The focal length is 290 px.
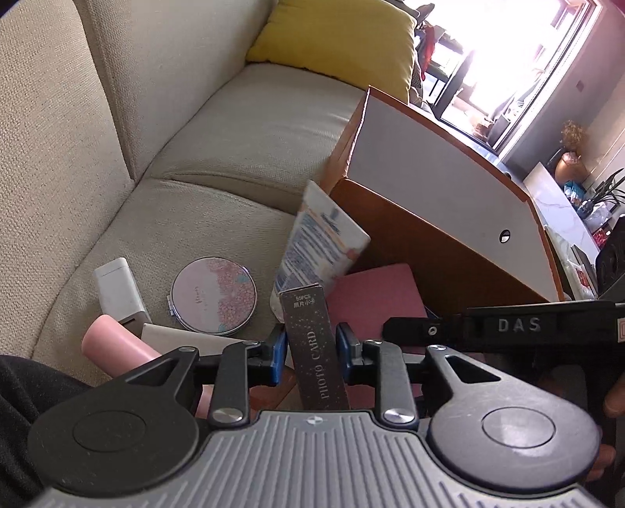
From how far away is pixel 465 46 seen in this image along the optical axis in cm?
153.8

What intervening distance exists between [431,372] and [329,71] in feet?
2.315

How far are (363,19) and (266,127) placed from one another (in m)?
0.554

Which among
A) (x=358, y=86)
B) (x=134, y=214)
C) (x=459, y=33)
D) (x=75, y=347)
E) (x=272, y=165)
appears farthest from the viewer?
(x=459, y=33)

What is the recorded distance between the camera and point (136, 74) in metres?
0.235

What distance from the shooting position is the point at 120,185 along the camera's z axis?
267 millimetres

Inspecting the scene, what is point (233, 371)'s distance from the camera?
0.082 meters

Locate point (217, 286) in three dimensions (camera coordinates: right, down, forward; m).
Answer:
(-0.081, 0.018, 0.227)

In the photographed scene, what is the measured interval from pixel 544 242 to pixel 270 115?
42.5cm

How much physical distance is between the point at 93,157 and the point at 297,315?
0.262m

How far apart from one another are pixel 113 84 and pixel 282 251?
0.263m

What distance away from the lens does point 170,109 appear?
0.330 meters

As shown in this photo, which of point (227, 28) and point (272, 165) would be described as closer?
point (272, 165)

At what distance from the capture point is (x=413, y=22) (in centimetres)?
62.2

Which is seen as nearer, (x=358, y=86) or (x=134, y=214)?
(x=134, y=214)

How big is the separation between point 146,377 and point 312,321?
7.7 centimetres

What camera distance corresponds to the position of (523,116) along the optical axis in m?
2.037

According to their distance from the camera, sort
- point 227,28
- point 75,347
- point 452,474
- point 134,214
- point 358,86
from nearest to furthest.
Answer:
point 452,474, point 75,347, point 134,214, point 227,28, point 358,86

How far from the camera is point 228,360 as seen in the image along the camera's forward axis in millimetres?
89

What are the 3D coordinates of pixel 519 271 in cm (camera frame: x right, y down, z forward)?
(26.2, 0.9, 31.0)

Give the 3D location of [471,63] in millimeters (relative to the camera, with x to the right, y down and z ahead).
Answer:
(1276, -1663, 1725)

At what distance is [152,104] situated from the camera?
286mm
